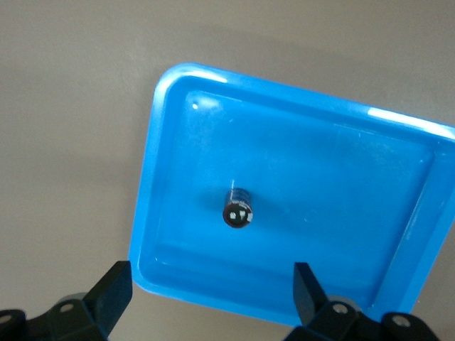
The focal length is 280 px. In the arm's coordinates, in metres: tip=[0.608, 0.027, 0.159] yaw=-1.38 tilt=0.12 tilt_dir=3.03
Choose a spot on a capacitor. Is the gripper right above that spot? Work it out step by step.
Capacitor: pixel (239, 210)
Spot straight below the gripper: (223, 211)
Offset right in the image ≈ 0.015 m
Offset up in the image ≈ 0.001 m
Image right, in the arm's axes = (cos(yaw), sin(yaw)) = (cos(-1.38), sin(-1.38)) = (0.190, -0.982)
Image up, in the arm's axes = (-sin(yaw), cos(yaw)) = (0.982, 0.190)
Move = offset right × image right + offset up × image up = 0.015 × (0.190, -0.982) + 0.001 × (0.982, 0.190) = (0.004, -0.015) m
Target = tip + move = (0.608, 0.027) + (0.004, -0.015) = (0.612, 0.012) m
Length of the move = √(0.004² + (-0.015)²) = 0.016 m
Lined up (within 0.02 m)? 0.016 < 0.02, so yes
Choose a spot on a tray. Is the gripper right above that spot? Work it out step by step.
Tray: pixel (164, 92)
Spot straight below the gripper: (223, 211)
Offset right in the image ≈ -0.057 m
Offset up in the image ≈ 0.118 m
Image right, in the arm's axes = (cos(yaw), sin(yaw)) = (cos(-1.38), sin(-1.38)) = (0.190, -0.982)
Image up, in the arm's axes = (-sin(yaw), cos(yaw)) = (0.982, 0.190)
Move = offset right × image right + offset up × image up = -0.057 × (0.190, -0.982) + 0.118 × (0.982, 0.190) = (0.105, 0.078) m
Target = tip + move = (0.608, 0.027) + (0.105, 0.078) = (0.713, 0.105) m
Length of the move = √(0.105² + 0.078²) = 0.131 m
Lined up (within 0.02 m)? 0.131 ≥ 0.02, so no
